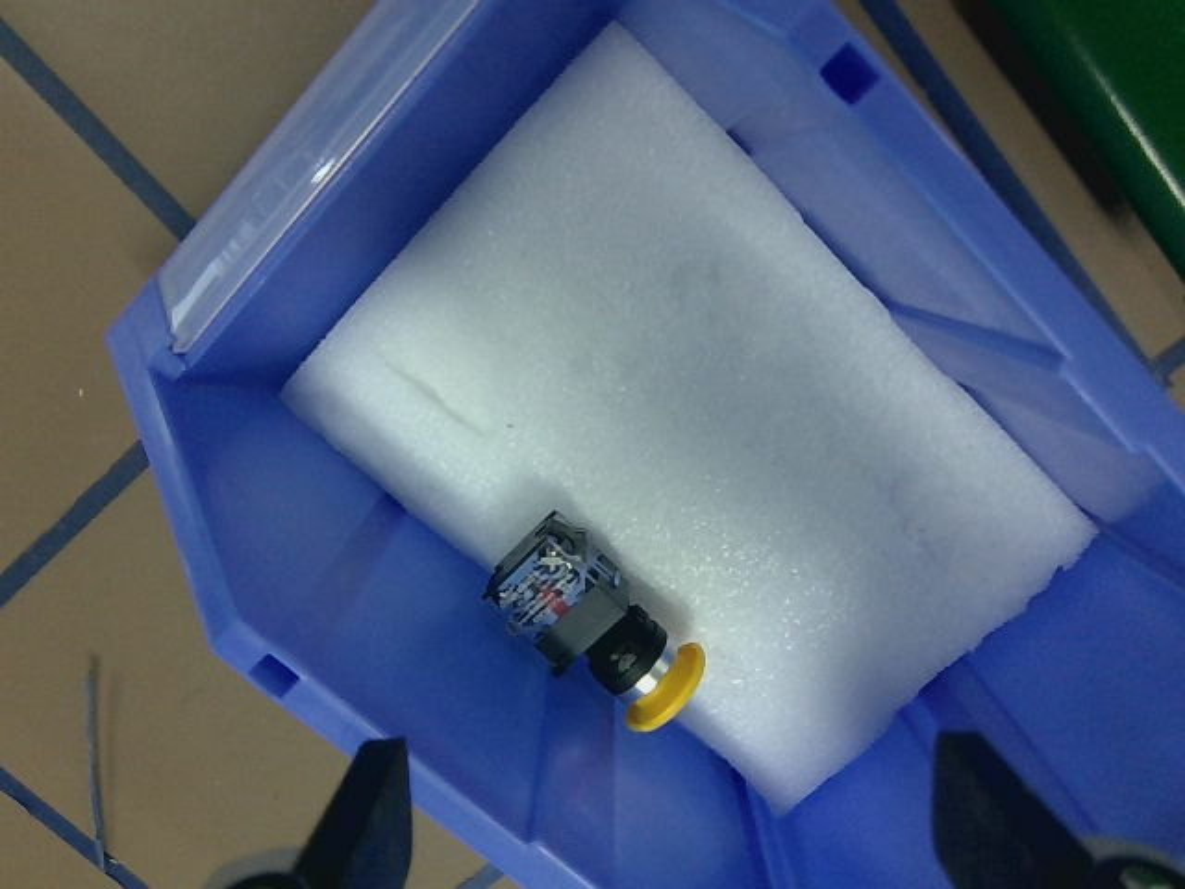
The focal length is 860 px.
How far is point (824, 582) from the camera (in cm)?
32.3
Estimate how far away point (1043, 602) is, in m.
0.33
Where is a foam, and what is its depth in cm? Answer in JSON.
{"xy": [619, 338], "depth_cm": 29.9}
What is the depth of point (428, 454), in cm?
30.8
